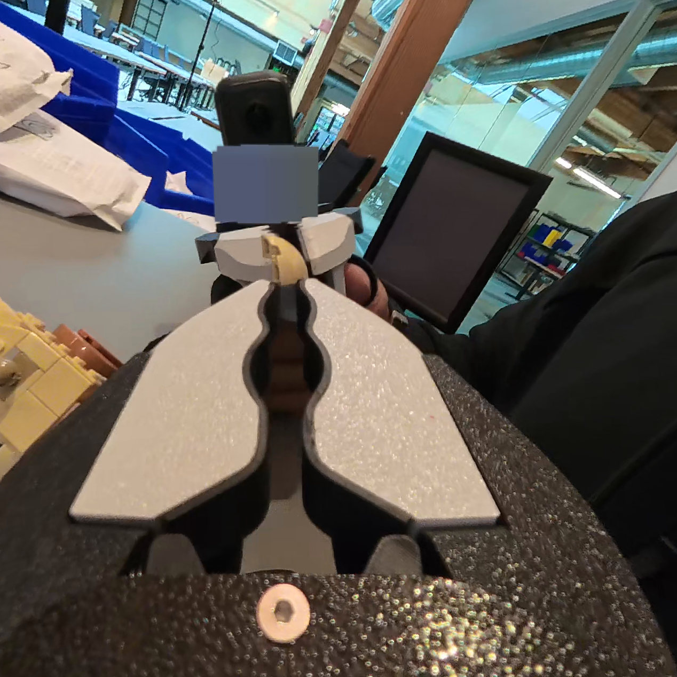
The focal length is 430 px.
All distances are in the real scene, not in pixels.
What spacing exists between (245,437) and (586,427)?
0.820 feet

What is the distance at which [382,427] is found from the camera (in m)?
0.080

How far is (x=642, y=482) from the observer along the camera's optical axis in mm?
226

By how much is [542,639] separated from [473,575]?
0.033ft

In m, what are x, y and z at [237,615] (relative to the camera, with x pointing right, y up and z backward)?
(-0.012, -0.031, -0.049)

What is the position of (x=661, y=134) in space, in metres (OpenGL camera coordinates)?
(2.861, 1.860, -4.188)

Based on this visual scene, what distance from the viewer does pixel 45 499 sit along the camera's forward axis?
0.201 feet

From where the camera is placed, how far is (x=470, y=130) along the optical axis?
4.395m

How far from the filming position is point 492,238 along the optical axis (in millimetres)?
786

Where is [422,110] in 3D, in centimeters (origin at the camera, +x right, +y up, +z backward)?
(88.2, 255.8, -482.4)

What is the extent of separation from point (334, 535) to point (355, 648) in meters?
0.027

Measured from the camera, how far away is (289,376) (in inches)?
9.84

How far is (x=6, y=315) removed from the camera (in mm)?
157

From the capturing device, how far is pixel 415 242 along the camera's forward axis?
2.836 feet

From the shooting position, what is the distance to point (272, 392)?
0.257 metres
